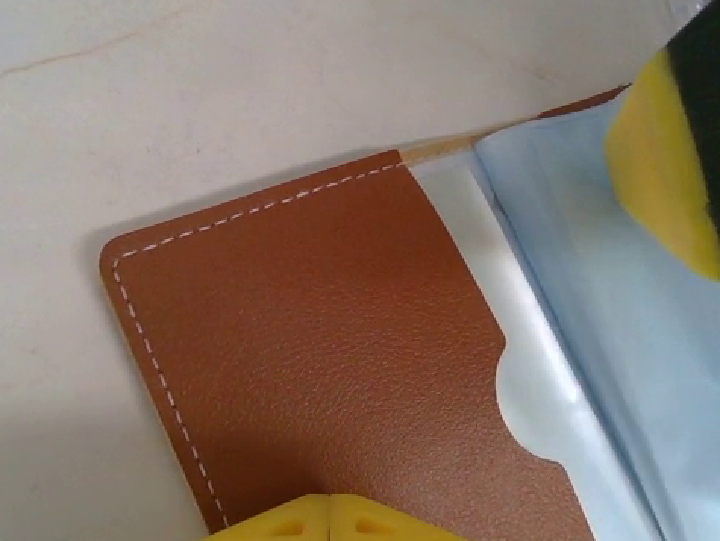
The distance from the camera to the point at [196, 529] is 3.5 inches.
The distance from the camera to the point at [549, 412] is 4.4 inches.
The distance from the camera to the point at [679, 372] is 4.8 inches.
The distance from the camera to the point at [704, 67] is 3.4 inches.
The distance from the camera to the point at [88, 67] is 4.1 inches.
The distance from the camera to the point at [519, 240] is 4.8 inches.
